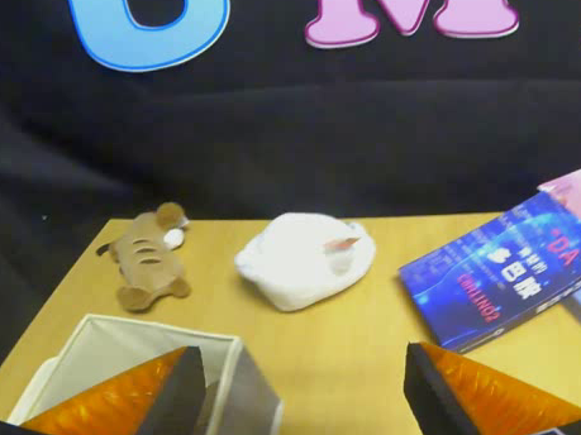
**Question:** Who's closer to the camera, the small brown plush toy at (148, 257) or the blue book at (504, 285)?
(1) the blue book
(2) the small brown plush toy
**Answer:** 1

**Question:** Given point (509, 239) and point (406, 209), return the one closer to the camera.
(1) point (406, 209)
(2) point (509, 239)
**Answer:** 2

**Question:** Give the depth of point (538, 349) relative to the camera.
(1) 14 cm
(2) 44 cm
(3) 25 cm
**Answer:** 2

